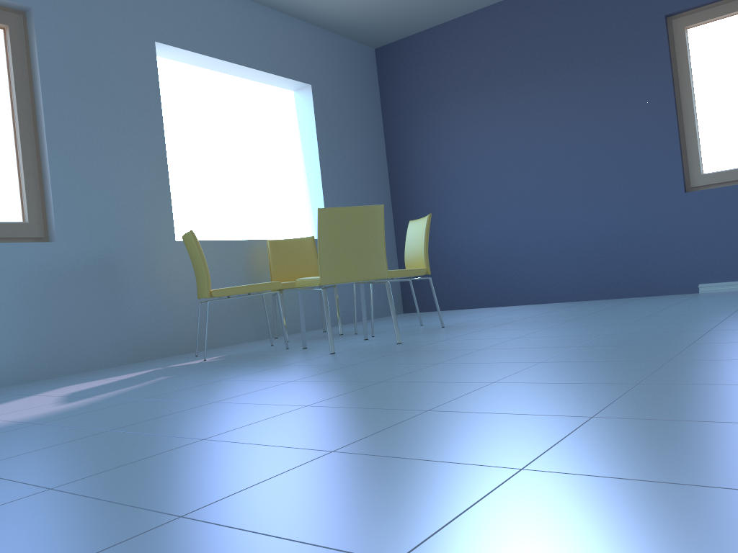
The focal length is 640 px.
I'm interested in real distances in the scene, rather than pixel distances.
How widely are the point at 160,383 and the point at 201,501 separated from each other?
171cm

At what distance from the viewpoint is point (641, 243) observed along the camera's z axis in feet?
15.4

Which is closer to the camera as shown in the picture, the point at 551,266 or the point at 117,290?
the point at 117,290

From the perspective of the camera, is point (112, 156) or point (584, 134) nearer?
point (112, 156)

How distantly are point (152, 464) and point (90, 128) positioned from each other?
9.41ft

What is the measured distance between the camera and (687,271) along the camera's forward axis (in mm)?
4518

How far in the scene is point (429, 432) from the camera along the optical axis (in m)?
1.30

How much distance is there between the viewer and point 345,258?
312cm

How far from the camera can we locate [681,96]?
4.52m

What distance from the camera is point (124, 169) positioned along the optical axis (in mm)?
3770

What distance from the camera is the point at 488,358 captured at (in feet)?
7.59

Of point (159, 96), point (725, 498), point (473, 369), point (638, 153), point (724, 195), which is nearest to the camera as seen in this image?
point (725, 498)

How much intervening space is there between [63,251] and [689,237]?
4039 mm

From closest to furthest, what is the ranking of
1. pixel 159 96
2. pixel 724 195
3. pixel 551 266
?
pixel 159 96 < pixel 724 195 < pixel 551 266

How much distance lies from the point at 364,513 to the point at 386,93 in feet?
17.9

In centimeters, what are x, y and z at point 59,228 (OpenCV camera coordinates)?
(-166, -26, 342)

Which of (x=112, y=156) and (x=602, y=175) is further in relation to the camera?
(x=602, y=175)

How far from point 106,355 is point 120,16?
6.65 ft

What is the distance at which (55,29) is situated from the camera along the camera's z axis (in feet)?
11.5

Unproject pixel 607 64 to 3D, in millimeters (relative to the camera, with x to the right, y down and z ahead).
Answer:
(1775, -1582, 4763)

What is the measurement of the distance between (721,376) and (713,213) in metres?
3.30

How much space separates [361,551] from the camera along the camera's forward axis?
760mm

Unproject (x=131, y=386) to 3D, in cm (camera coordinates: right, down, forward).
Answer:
(-97, 45, 262)
